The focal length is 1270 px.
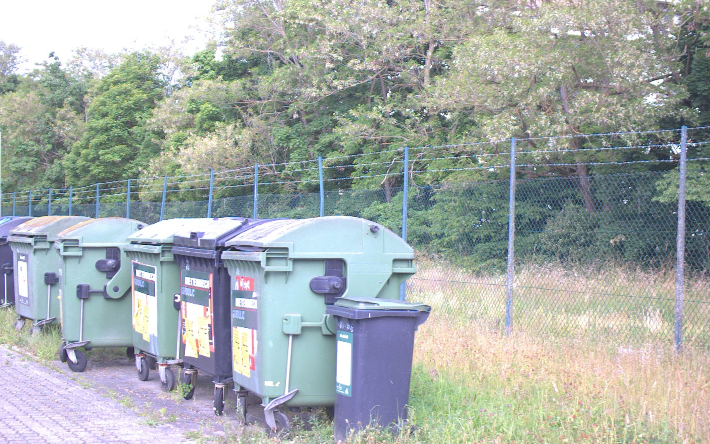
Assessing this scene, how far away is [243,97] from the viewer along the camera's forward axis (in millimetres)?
50917

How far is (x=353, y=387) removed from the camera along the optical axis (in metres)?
7.69

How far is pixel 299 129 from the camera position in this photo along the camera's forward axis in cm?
4944

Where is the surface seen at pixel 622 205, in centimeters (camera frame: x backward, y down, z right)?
(-3693, -49, 776)

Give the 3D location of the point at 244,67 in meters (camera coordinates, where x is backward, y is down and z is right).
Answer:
(-62.03, -7.47, -5.41)

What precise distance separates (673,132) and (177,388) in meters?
21.2

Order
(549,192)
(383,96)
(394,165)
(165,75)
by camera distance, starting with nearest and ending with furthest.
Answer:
(549,192)
(394,165)
(383,96)
(165,75)

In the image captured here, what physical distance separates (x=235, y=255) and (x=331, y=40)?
38.9 meters

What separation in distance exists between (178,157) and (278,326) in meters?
56.8

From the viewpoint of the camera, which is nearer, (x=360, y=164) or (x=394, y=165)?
(x=394, y=165)

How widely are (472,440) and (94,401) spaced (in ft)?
12.3

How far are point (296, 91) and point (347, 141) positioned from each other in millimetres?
4691

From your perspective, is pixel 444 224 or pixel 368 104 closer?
pixel 444 224

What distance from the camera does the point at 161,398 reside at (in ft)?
33.3

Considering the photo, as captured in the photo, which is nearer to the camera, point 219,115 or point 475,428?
point 475,428

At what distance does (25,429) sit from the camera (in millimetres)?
8463

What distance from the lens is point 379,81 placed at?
1773 inches

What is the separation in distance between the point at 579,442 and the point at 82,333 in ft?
19.6

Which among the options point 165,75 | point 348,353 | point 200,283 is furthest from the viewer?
point 165,75

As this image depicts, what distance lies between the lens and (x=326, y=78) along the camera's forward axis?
44.9 metres

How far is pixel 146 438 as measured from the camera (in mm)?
8244

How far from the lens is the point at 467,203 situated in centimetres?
4023

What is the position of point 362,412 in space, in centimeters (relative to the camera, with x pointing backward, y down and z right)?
(-759, 113, 4)
